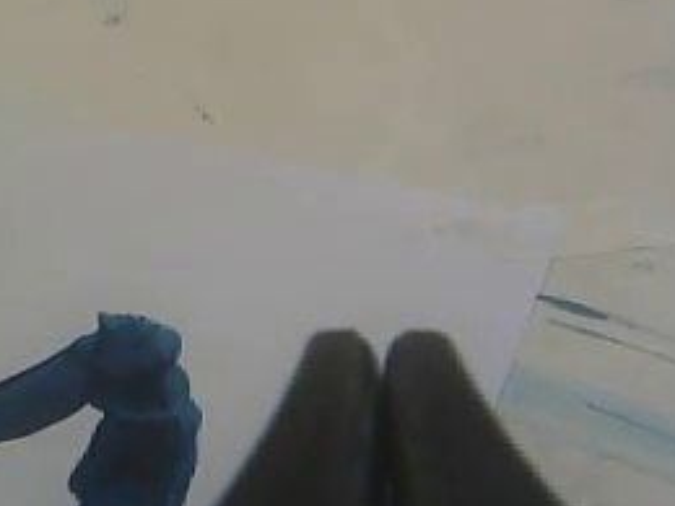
Let me know the depth of the surface at x=588, y=450. In cm, please. Digits only.
=> 30.4
Let me know the depth of the surface at x=55, y=276. In cm, please. Digits only.
=> 35.8
Tell me how far it is between the surface at x=401, y=115 and the surface at x=588, y=450. In cm, please. Digits only.
=> 13.5
Please determine how far apart the surface at x=372, y=221 and the surface at x=665, y=206 are. In cm, please. Digits only.
=> 8.3
Estimate how far the surface at x=55, y=276 lies from the surface at x=146, y=144 in the physical scene. In cm, please. Digits only.
=> 5.9
Tell me how far into the scene the surface at x=372, y=221 sits, measured from the camera. In cm, please. Digits only.
=> 36.5
How far does the camera sit from the surface at x=401, y=115? In cm, please. Digits only.
=> 39.9
